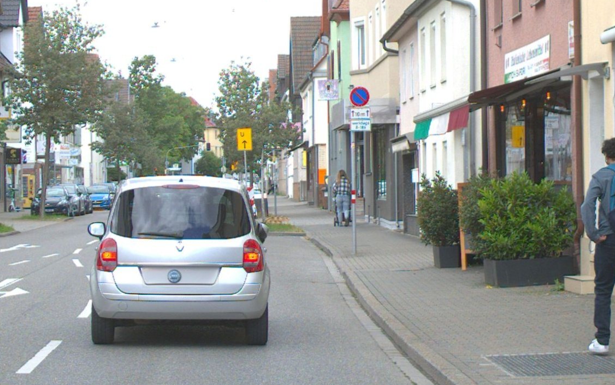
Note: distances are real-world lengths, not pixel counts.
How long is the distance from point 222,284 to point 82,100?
61.9 meters

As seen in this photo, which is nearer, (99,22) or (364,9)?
(364,9)

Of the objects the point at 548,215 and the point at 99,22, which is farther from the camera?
the point at 99,22

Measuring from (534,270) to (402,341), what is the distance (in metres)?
5.90

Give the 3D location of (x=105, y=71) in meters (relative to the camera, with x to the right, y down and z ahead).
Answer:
(-8.45, -5.02, 78.13)

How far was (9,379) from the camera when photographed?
1433 cm

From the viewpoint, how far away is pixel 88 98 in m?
78.9

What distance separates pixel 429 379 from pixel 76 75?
206 feet

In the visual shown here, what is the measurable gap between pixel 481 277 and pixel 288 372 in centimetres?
1252

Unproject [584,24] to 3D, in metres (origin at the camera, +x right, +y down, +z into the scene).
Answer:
(3.62, -2.18, 24.64)

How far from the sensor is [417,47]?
160ft

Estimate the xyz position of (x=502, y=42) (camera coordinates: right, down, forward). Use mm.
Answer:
(3301, -2516, 31805)

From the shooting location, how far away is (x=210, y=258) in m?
16.5

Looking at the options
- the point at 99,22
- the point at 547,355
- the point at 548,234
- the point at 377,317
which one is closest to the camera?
the point at 547,355

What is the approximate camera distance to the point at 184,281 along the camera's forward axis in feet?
54.4

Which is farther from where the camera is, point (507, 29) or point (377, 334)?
point (507, 29)

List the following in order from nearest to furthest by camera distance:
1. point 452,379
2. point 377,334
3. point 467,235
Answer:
1. point 452,379
2. point 377,334
3. point 467,235

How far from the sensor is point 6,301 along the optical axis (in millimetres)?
23567

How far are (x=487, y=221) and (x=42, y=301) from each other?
5.83m

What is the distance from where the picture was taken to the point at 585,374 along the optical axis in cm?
1410

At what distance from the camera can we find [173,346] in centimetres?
1729

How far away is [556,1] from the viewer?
88.2 ft

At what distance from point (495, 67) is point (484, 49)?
1.34 feet
